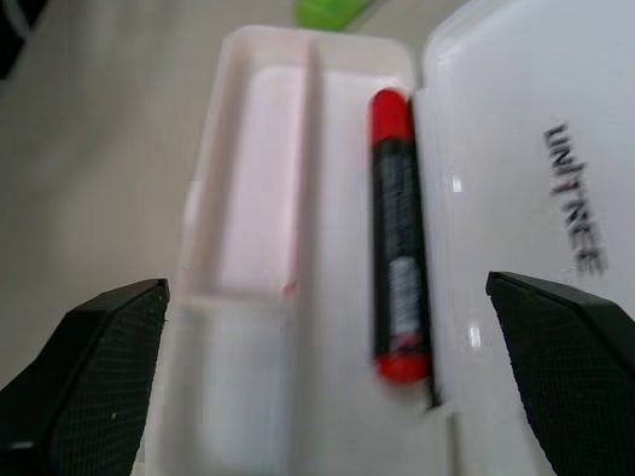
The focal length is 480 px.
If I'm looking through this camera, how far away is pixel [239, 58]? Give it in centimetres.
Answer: ~21.2 centimetres.
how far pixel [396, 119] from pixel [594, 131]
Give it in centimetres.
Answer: ~7.1 centimetres.
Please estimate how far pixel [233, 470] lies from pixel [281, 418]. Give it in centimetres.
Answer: ~2.1 centimetres.
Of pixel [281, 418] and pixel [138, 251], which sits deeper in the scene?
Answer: Pixel [138, 251].
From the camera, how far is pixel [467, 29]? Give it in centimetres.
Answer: ~19.2 centimetres.
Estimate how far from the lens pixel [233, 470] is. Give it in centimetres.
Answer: ~14.1 centimetres.
